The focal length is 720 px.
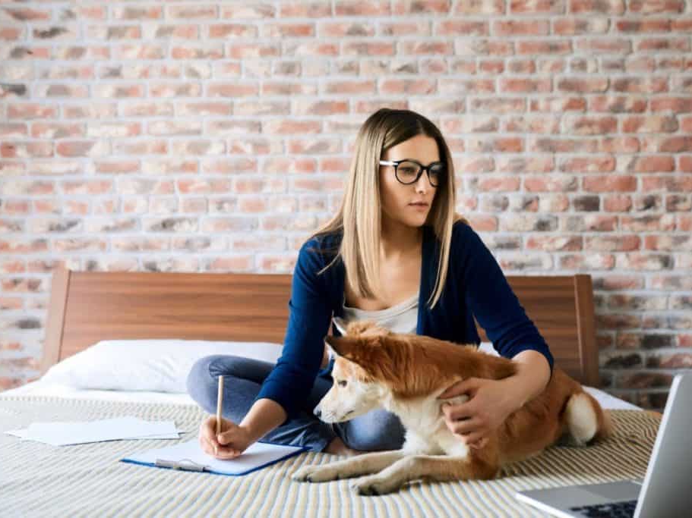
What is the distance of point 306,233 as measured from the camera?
3.30 meters

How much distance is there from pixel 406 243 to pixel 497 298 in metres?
0.31

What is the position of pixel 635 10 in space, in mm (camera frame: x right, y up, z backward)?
(1321, 1137, -3246)

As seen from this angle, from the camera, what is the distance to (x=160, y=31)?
3340mm

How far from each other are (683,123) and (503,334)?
2.08 metres

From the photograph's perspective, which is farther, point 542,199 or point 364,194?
point 542,199

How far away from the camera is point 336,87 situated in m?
3.31

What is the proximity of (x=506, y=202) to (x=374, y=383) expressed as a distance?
2.02 metres

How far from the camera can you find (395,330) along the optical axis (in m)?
1.83

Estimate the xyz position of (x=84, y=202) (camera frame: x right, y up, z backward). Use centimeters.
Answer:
(-122, 26, -334)

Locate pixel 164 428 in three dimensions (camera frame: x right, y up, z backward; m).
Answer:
(-0.49, -0.46, -1.95)

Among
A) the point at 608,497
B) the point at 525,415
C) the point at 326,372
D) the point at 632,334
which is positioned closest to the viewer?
the point at 608,497

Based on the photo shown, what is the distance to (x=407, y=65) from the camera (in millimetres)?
3288

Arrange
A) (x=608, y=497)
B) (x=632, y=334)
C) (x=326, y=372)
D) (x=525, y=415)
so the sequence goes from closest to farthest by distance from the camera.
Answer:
1. (x=608, y=497)
2. (x=525, y=415)
3. (x=326, y=372)
4. (x=632, y=334)

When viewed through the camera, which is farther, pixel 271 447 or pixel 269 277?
pixel 269 277

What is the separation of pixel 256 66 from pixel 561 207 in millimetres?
1549

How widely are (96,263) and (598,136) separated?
7.83 feet

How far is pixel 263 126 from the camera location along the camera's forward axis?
332cm

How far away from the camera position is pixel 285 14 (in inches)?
131

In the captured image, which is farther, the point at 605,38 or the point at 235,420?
the point at 605,38

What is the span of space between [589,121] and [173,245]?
6.54 ft

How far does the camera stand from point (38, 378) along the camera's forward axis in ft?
10.8

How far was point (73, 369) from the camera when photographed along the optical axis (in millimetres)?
2684
